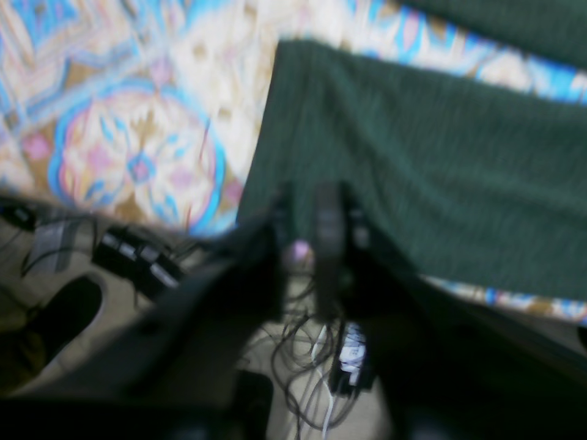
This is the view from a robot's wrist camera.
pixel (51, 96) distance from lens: 0.179 meters
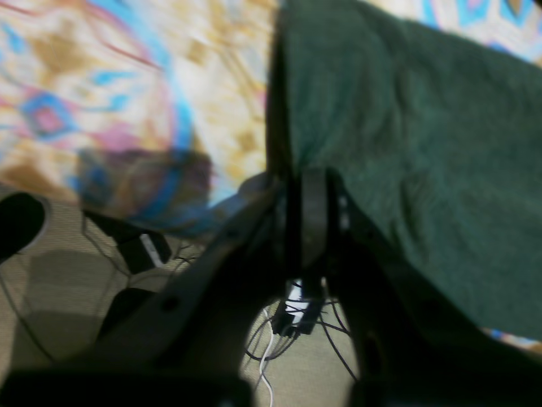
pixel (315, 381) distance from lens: 1.038 meters
